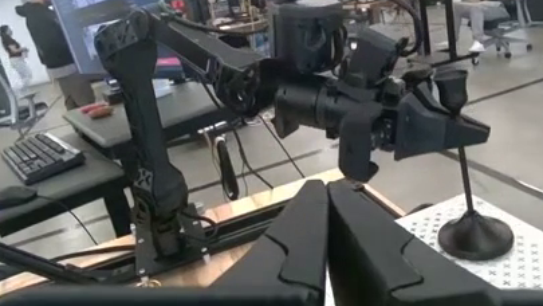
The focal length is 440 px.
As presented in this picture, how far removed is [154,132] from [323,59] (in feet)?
1.17

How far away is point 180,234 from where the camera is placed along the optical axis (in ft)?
2.57

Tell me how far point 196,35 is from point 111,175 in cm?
67.3

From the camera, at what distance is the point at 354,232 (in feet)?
0.25

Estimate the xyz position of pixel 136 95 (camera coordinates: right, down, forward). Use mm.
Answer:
(-201, -86, 654)

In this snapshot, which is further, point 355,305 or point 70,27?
point 70,27

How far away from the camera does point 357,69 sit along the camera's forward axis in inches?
16.01

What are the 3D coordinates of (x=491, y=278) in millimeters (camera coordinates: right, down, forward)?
(189, 108, 376)

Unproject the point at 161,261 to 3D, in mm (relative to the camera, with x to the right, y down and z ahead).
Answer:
(-187, 183, 768)

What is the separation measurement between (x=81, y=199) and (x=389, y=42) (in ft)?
3.01

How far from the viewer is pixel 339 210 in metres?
0.09

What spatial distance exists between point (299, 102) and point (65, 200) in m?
0.81

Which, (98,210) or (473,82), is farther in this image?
(473,82)

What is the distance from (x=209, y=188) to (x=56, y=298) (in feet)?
10.01

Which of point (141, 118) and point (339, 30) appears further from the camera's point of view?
point (141, 118)

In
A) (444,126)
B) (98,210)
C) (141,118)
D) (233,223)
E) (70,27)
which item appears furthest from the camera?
(98,210)

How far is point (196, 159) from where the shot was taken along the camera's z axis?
3.65m

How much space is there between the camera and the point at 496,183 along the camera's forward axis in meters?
2.48

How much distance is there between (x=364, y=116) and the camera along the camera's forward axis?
361mm

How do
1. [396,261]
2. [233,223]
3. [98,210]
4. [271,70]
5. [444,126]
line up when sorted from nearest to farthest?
1. [396,261]
2. [444,126]
3. [271,70]
4. [233,223]
5. [98,210]

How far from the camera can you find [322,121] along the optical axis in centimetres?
43.6

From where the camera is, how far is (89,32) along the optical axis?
1322 mm

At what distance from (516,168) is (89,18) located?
2451 millimetres
